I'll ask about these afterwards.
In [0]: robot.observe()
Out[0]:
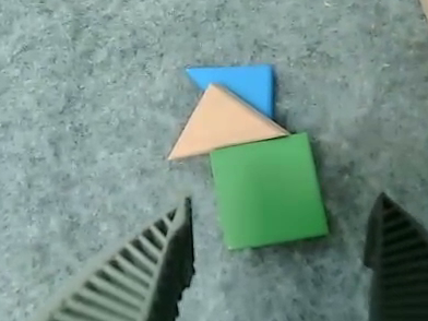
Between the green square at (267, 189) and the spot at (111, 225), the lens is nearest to the green square at (267, 189).
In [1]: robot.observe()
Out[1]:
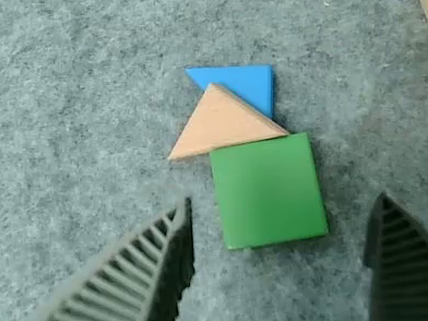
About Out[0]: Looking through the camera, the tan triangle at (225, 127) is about 15.8 cm away.
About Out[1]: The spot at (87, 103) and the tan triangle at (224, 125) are 6.2 cm apart.
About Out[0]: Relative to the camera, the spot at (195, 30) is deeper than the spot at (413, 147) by 3.2 cm.
